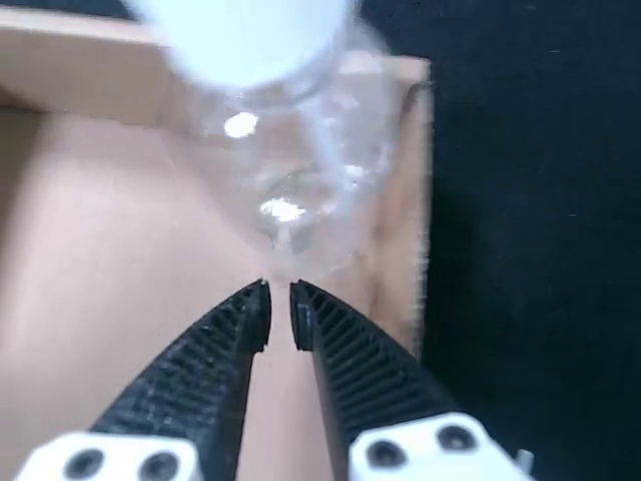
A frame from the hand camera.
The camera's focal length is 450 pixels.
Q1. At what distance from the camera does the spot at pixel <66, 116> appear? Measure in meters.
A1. That's 0.17 m.

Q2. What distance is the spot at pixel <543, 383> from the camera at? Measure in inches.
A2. Somewhere near 6 in.

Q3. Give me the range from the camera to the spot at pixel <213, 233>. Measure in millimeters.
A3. Looks like 161 mm.

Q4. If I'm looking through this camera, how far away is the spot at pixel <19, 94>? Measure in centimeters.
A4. It's about 17 cm away.

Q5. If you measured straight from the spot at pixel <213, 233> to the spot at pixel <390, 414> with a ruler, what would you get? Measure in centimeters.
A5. Approximately 10 cm.

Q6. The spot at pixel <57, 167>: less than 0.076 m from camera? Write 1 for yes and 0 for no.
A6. 0

